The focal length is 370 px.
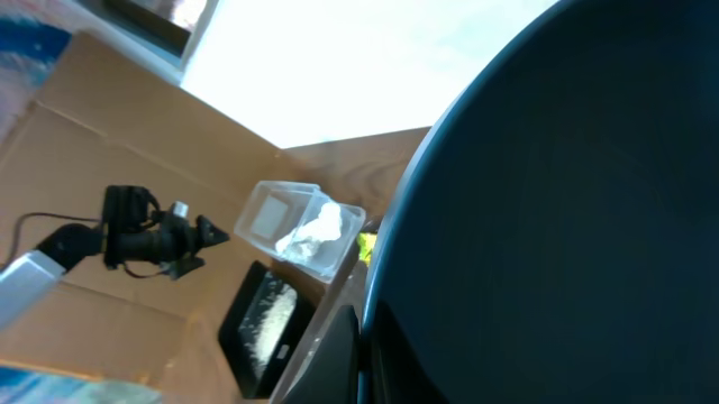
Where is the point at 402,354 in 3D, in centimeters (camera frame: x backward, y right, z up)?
(-6.8, 0.9, -2.9)

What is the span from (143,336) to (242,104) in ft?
2.368

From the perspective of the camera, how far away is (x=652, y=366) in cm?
13.9

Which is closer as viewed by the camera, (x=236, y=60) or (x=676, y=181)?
(x=676, y=181)

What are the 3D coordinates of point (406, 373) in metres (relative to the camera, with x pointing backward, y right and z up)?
(-0.062, 0.009, -0.030)

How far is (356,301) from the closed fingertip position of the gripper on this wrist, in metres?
0.454

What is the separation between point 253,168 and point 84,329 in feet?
2.087

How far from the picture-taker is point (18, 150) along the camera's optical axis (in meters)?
0.880

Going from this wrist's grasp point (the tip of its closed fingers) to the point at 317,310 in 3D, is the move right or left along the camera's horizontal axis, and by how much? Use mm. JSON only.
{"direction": "left", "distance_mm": 62}

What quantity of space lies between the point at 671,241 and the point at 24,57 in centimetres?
123.4

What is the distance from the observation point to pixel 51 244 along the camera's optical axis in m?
0.534

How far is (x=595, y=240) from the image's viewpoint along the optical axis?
13.3cm

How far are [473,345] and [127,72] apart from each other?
1.152m

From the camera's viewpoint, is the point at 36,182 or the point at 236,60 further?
the point at 36,182

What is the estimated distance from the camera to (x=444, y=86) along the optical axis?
0.482 m

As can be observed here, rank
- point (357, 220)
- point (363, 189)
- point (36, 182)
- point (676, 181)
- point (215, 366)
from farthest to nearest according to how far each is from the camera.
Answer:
point (36, 182) > point (215, 366) > point (363, 189) > point (357, 220) > point (676, 181)

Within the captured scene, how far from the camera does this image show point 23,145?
883 mm

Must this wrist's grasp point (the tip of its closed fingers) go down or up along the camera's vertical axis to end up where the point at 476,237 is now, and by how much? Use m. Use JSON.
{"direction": "up", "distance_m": 0.023}

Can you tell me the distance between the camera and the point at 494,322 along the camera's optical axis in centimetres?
12.2

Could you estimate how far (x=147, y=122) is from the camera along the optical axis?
101.5cm

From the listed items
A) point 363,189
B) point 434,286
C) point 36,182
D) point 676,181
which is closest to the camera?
point 434,286

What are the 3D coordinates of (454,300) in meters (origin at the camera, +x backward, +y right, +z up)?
(-0.116, 0.031, -0.032)

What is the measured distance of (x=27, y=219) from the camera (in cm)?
89.9

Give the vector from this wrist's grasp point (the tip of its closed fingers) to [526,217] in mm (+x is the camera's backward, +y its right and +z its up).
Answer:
(-28, 58, 29)

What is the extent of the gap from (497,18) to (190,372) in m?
1.002

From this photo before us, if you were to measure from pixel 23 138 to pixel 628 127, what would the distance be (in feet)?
3.905
